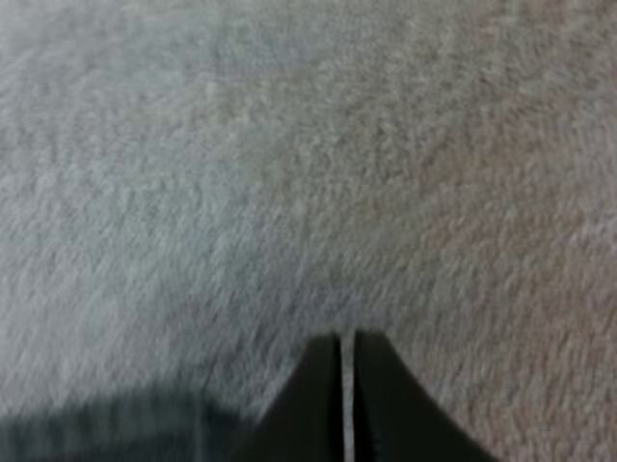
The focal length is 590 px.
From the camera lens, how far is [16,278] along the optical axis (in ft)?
0.622

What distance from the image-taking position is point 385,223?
164mm

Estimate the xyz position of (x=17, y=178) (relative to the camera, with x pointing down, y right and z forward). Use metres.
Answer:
(-0.020, -0.098, 0.195)

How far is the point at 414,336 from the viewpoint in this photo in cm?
15.8

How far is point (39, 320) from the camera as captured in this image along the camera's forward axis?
7.30 inches

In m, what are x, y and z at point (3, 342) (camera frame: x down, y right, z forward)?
(0.032, -0.099, 0.187)

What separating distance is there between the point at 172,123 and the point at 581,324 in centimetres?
13.1

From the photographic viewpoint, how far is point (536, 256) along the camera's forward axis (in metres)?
0.154

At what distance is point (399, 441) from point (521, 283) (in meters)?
0.092

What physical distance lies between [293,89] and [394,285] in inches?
2.61

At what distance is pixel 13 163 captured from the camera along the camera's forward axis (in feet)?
0.645

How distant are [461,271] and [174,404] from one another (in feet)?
0.300

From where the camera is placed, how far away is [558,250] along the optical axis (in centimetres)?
15.3

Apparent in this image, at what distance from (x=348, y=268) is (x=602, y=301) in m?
0.065

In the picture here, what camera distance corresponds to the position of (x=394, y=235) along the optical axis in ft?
0.535

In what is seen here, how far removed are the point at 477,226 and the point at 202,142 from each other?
86mm

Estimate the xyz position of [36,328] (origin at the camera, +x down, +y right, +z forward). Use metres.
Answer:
(0.028, -0.087, 0.185)

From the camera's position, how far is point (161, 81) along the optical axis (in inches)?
7.40
